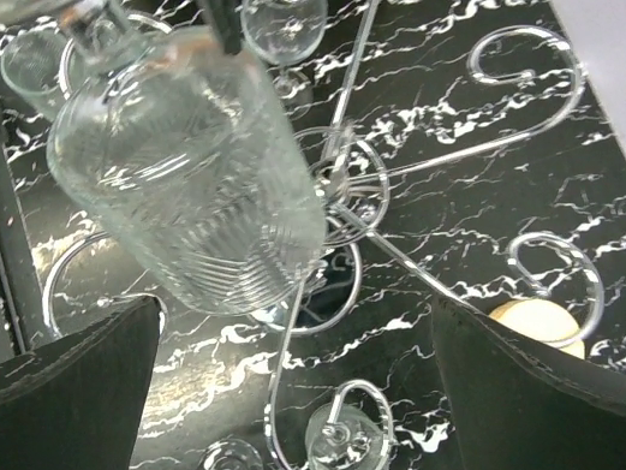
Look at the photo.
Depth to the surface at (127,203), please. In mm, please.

122

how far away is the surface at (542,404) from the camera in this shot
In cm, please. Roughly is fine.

8

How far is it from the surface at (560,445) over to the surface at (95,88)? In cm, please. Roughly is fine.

12

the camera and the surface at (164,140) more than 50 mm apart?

Yes.

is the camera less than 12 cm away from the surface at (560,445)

Yes.

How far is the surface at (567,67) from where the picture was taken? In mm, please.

608

